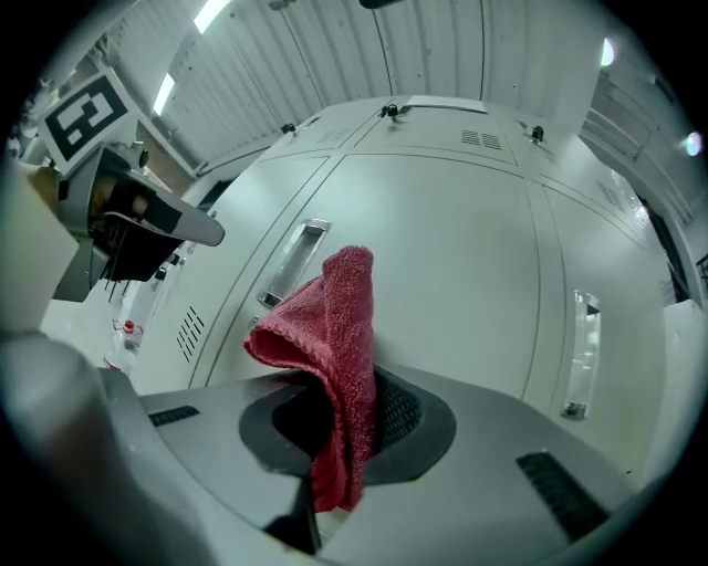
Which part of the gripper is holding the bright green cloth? The cloth is red, not green; the gripper's jaws hold it.
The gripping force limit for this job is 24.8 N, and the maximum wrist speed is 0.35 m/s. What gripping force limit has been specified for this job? 24.8 N.
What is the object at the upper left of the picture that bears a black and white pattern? It is a square marker panel with a blocky black and white pattern.
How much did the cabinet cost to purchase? The photo cannot show its price.
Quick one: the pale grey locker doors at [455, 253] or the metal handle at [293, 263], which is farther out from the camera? The metal handle, by depth.
